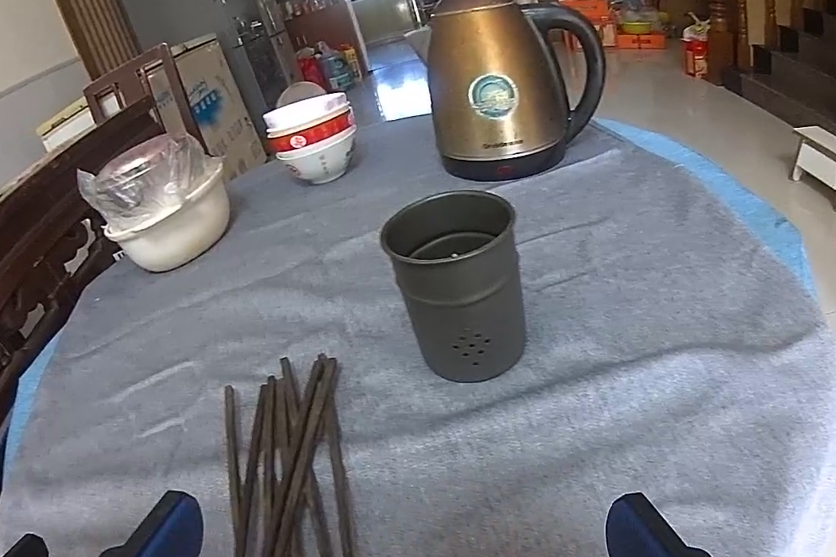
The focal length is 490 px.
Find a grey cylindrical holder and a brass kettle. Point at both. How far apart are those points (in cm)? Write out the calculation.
Grey cylindrical holder: at (478, 230), depth ≈ 32.2 cm
Brass kettle: at (505, 122), depth ≈ 47.5 cm
Offset in the image plane ≈ 17.3 cm
Depth offset = 47.5 - 32.2 = 15.3 cm
Distance = sqrt(offset in the image plane^2 + depth offset^2) = sqrt(17.3^2 + 15.3^2) = 23.1 cm
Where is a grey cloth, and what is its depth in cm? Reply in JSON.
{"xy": [681, 369], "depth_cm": 27.2}
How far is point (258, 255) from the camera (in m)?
0.54
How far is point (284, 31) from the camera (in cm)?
334.4
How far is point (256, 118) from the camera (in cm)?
259.5
